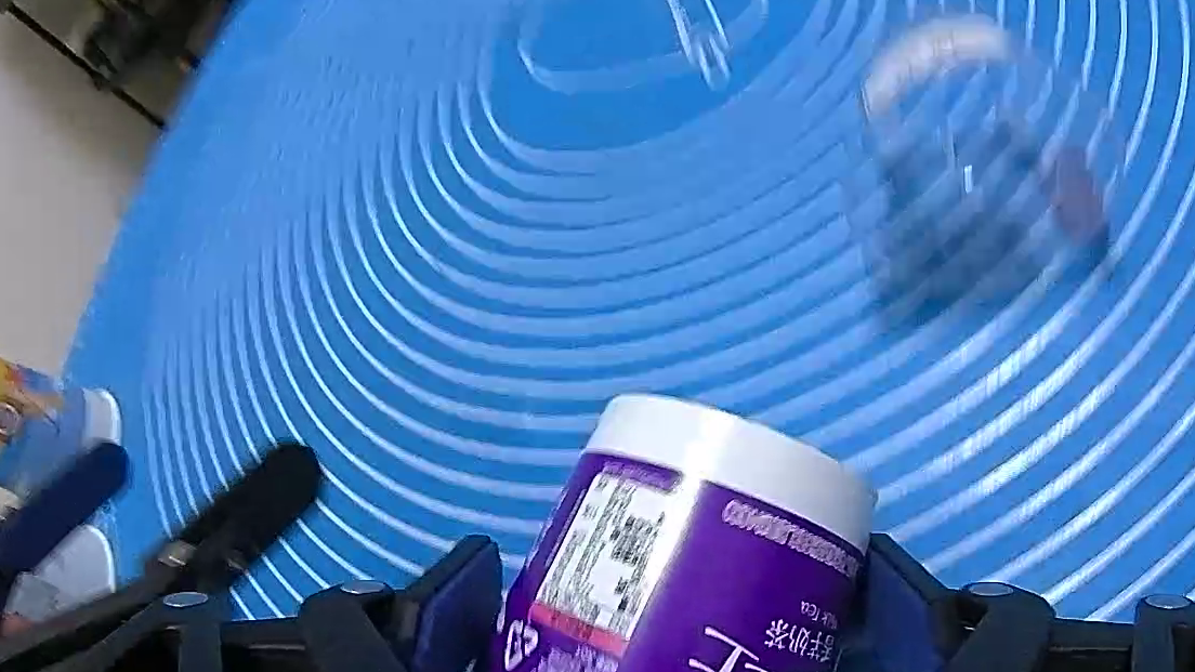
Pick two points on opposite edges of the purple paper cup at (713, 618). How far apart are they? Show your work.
Real size ≈ 5.3 cm
Edges: (525, 565), (837, 653)
Apparent size = sqrt((837 - 525)^2 + (653 - 565)^2) = 324 px
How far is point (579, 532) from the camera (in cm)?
12.4
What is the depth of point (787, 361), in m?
0.210
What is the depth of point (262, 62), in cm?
41.1
